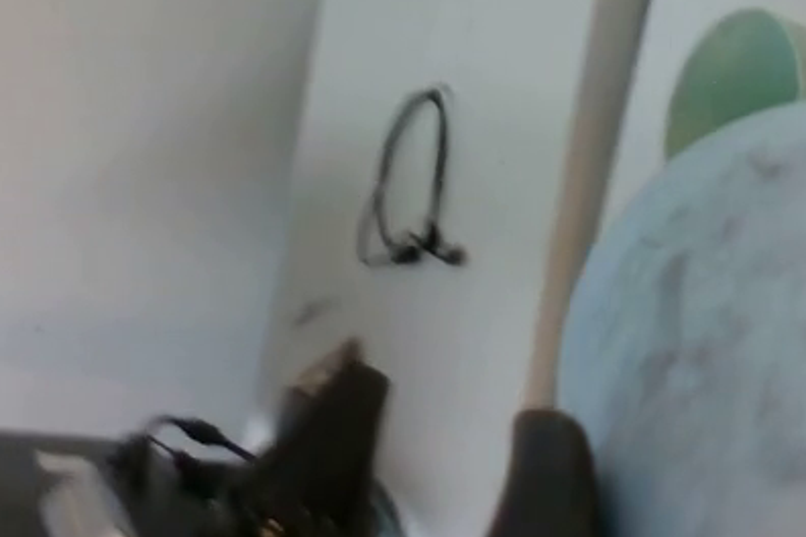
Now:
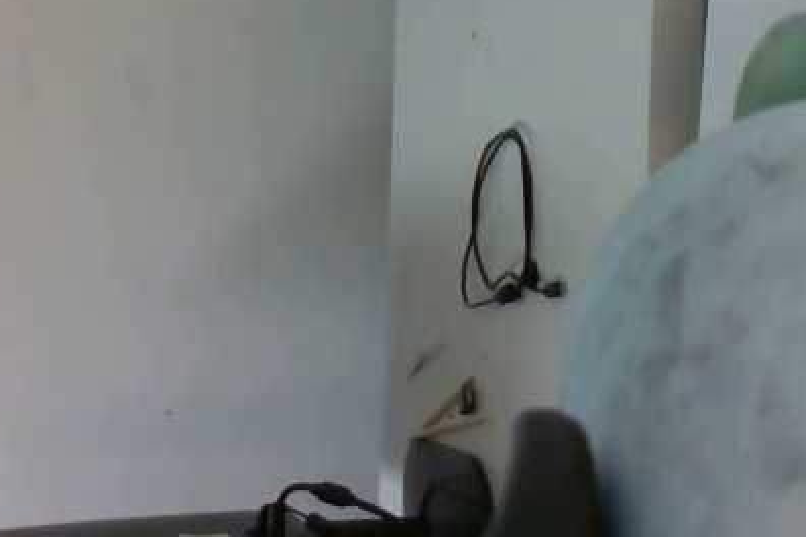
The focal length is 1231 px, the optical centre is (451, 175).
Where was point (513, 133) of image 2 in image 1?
[434, 94]
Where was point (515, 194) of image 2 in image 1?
[427, 155]
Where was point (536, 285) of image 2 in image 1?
[435, 250]
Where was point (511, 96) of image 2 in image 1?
[439, 58]
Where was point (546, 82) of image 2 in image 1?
[476, 49]
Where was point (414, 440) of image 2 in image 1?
[288, 388]
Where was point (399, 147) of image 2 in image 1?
[315, 95]
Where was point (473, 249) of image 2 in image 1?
[374, 206]
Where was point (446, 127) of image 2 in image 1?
[367, 81]
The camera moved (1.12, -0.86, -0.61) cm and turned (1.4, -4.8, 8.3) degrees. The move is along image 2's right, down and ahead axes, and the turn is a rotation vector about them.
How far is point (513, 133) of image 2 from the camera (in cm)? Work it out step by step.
In image 1: (434, 94)
Lens distortion: small
With the camera's turn undone = (434, 94) rotated by (-1.4, 4.8, -8.3) degrees = (528, 120)
Shift in x = 528 − 513 = 15 px
Pixels from centre = 528 − 451 = 77 px
Depth = (focal length × move right − pixels from centre × move ahead) ÷ shift = (1231 × 1.12 − 77 × (-0.61)) ÷ 15 = (1378.72 − (-46.97)) ÷ 15 = 1425.69 ÷ 15 = 95.0 cm
